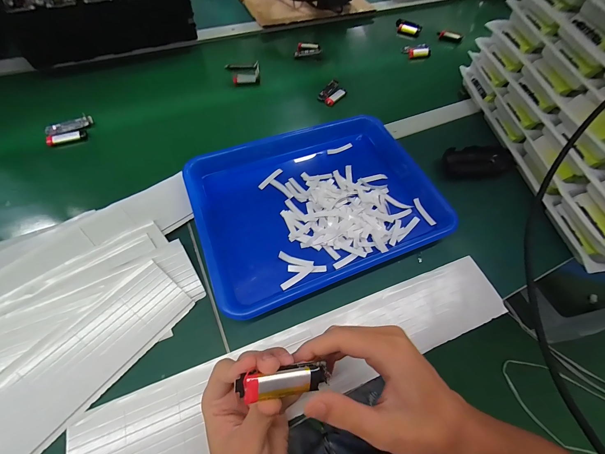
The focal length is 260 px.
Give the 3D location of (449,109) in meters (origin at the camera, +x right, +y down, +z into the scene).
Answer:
(0.330, -0.263, 0.582)

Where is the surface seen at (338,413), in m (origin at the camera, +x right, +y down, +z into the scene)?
(0.024, 0.126, 0.176)

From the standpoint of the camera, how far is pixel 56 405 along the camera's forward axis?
0.804 ft

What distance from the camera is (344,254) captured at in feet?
1.124

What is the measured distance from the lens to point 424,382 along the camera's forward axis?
0.607 feet

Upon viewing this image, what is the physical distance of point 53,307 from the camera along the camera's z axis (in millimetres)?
274

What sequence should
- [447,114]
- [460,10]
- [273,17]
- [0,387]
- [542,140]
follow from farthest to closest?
[460,10]
[273,17]
[447,114]
[542,140]
[0,387]

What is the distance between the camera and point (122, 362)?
0.267 metres

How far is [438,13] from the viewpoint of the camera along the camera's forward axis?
968 millimetres

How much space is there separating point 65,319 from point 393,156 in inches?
18.48

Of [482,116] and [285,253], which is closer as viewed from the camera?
[285,253]

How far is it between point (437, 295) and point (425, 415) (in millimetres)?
174

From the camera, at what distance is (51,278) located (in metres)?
0.286

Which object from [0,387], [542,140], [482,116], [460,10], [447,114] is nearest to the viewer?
[0,387]

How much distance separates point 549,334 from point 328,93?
1.286 metres

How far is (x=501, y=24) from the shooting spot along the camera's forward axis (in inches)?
18.75

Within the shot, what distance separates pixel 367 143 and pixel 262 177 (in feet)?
0.636

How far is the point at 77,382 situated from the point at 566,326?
4.700ft

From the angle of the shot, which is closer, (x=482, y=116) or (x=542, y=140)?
(x=542, y=140)

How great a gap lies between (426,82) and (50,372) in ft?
2.715

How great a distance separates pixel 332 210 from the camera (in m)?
0.373

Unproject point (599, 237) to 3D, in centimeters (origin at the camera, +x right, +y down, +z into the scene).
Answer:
(38.3, 1.4, 33.5)
